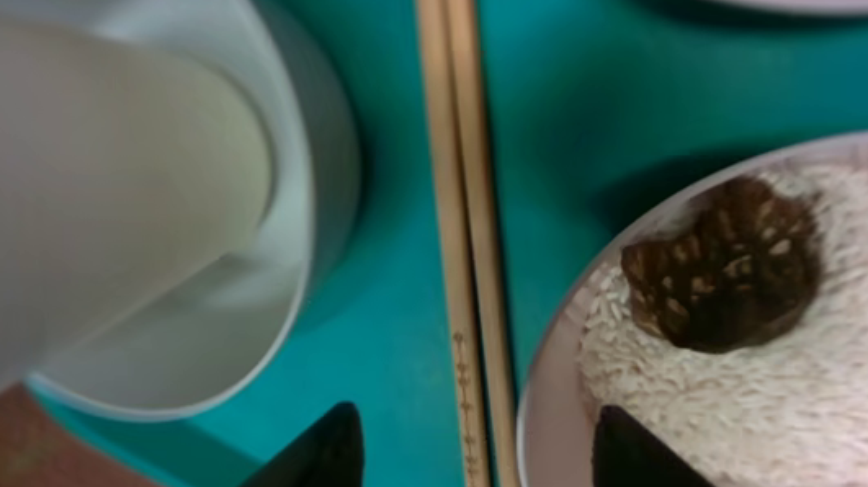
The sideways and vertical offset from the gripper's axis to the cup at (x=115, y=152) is 6 cm to the left and 5 cm up.
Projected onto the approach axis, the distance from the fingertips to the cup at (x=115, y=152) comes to 2 cm.
